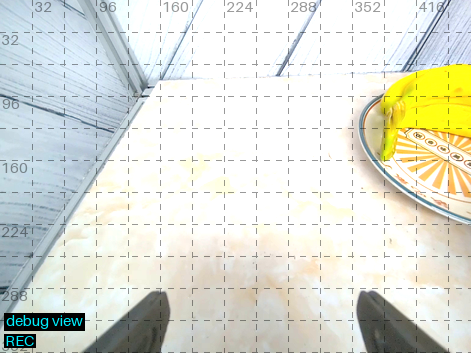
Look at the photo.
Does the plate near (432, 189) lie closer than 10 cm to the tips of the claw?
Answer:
No
